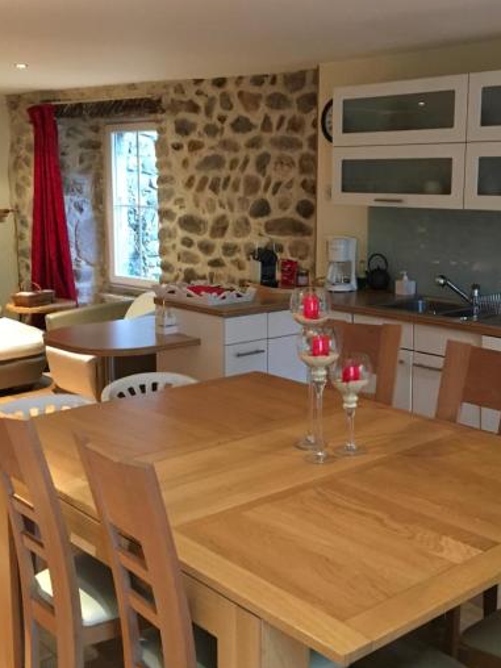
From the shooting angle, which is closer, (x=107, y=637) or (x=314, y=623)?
(x=314, y=623)

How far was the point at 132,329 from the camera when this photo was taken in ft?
15.1

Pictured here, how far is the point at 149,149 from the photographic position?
6.91m

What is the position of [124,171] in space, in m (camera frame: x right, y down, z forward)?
(-1.08, -1.39, 7.23)

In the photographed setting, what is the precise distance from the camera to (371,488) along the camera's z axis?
2067mm

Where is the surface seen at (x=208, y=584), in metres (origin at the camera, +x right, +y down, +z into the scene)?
(-0.08, 0.48, 1.66)

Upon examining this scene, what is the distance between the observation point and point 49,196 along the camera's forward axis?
23.7 ft

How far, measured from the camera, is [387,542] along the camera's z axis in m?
1.77

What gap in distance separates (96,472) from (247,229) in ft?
13.6

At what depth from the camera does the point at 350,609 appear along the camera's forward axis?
1510 millimetres

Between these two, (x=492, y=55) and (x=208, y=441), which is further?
(x=492, y=55)

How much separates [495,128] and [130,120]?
3793mm

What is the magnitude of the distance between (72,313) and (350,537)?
4.47 m

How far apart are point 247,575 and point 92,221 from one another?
6.21m

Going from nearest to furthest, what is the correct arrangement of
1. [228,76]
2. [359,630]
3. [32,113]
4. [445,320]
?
1. [359,630]
2. [445,320]
3. [228,76]
4. [32,113]

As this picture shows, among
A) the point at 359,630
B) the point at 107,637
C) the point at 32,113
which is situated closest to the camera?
the point at 359,630

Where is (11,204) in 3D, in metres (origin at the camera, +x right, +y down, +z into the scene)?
(-2.21, -1.20, 7.83)

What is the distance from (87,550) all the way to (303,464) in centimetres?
59

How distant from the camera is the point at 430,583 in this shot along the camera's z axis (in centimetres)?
160

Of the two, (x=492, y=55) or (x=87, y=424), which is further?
(x=492, y=55)

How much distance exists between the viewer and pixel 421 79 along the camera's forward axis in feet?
13.8

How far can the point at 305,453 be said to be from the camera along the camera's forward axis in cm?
231

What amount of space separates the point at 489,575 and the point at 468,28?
2.96 m
